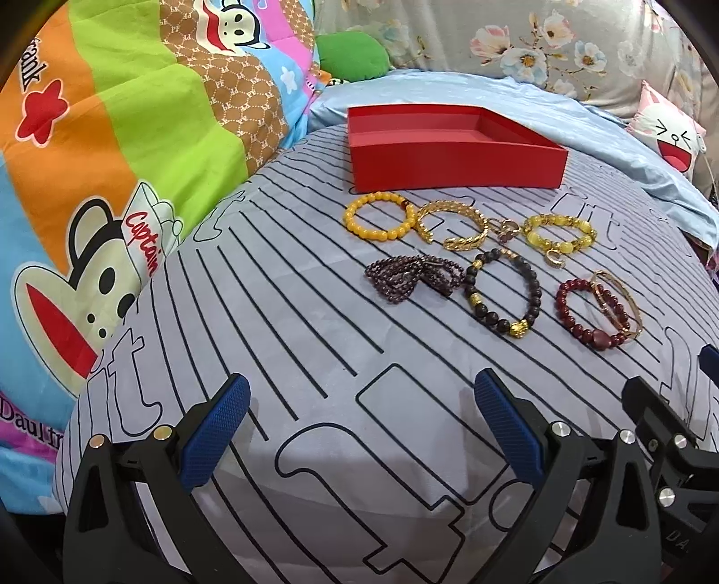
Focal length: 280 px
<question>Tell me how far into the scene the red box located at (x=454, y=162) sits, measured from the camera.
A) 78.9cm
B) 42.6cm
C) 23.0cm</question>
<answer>C)</answer>
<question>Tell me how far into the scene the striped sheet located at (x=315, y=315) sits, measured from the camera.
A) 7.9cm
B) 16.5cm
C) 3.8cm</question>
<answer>B)</answer>
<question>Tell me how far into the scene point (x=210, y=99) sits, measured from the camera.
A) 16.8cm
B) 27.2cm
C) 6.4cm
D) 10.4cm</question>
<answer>B)</answer>
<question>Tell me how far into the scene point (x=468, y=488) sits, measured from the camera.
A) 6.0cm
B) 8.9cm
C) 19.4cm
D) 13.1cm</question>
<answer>B)</answer>
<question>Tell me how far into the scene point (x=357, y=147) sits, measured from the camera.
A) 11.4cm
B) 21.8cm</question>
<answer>B)</answer>
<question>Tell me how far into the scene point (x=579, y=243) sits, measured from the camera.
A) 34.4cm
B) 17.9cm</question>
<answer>B)</answer>
